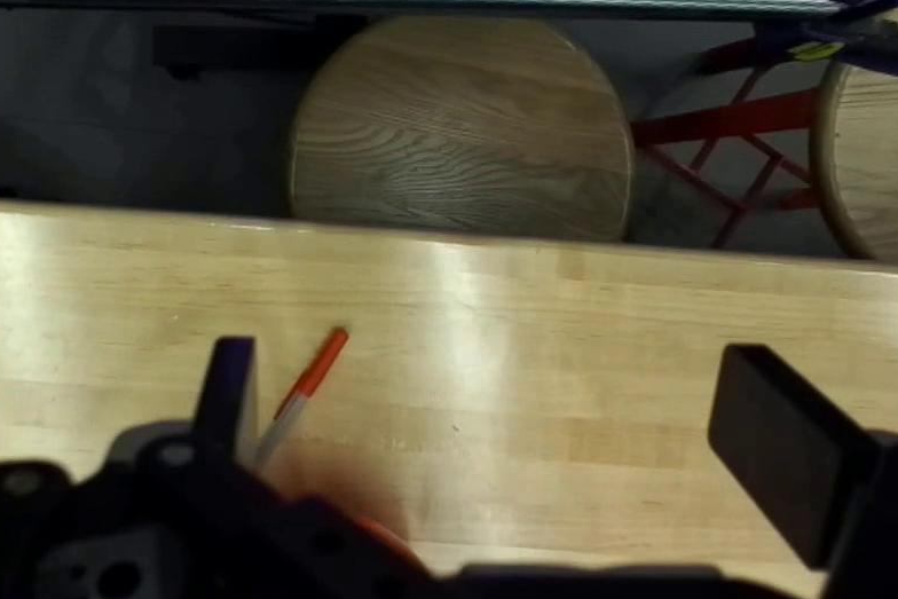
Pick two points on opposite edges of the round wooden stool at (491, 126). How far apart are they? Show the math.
True size ≈ 31.5 cm
Opposite edges: (295, 117), (627, 133)
Apparent size = sqrt((627 - 295)^2 + (133 - 117)^2) = 332 px
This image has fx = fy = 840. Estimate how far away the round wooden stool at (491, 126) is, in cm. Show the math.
Distance from the camera = focal length * true size / apparent size = 840 * 31.5 / 332 = 79.7 cm
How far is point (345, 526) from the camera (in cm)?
9.2
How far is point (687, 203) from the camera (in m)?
1.445
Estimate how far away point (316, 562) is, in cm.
8.6
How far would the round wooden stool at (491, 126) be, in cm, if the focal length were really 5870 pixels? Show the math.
Distance from the camera = focal length * true size / apparent size = 5870 * 31.5 / 332 = 556.9 cm
